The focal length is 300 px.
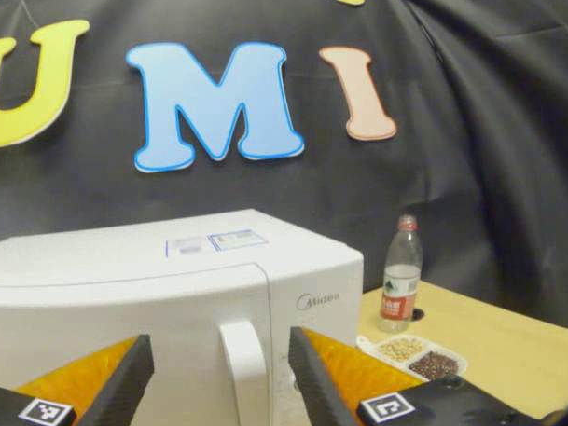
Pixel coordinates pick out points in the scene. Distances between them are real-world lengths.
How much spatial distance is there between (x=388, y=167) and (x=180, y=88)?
557 mm

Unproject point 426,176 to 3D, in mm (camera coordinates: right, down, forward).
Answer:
(438, -115, 826)

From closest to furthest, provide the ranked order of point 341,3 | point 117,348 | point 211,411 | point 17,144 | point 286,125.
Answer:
point 117,348 → point 211,411 → point 17,144 → point 286,125 → point 341,3

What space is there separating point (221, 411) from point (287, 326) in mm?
107

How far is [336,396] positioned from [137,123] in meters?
0.579

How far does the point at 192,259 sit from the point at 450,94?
1.118m

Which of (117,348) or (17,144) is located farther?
(17,144)

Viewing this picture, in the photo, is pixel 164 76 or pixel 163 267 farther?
pixel 164 76

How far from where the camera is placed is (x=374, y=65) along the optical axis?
2.568 ft

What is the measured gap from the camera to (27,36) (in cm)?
36.1

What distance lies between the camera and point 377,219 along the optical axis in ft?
2.422

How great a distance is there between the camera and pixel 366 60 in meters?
0.765

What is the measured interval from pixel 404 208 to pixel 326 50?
52.3cm

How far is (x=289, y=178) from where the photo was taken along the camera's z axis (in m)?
0.645

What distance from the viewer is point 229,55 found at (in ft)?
1.916

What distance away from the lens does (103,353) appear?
10.4cm

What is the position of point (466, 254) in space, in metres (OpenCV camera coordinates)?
(0.632, 0.158, 0.869)

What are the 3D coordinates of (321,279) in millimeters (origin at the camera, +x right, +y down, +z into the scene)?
(27, 51, 199)

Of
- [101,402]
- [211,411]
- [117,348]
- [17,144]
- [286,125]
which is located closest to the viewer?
[101,402]

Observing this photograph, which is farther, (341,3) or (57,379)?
(341,3)

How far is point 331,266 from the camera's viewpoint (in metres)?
0.201

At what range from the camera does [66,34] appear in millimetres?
404

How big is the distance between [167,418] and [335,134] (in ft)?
2.270
